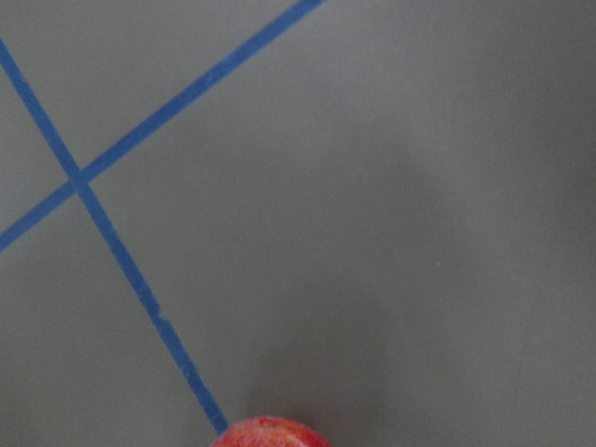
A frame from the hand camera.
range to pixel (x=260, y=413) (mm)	253
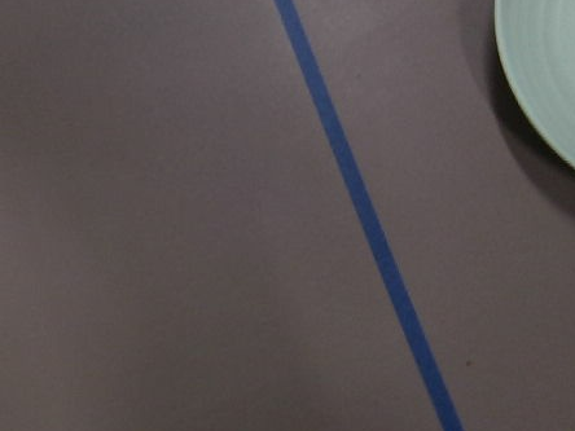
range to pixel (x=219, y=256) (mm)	349
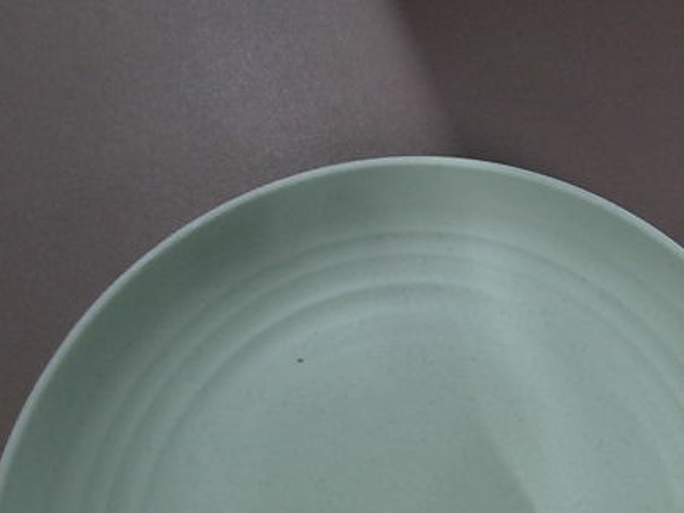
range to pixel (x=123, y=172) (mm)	258
